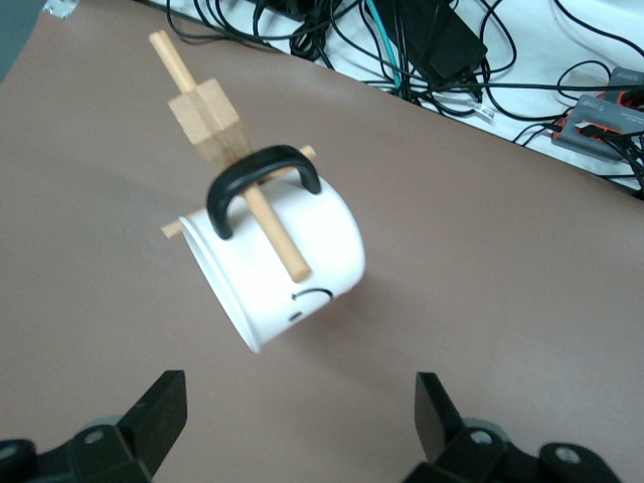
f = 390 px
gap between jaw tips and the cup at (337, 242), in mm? ~91 millimeters.
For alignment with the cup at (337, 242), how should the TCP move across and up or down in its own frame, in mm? Right: 17 millimeters; up: 59 millimeters.
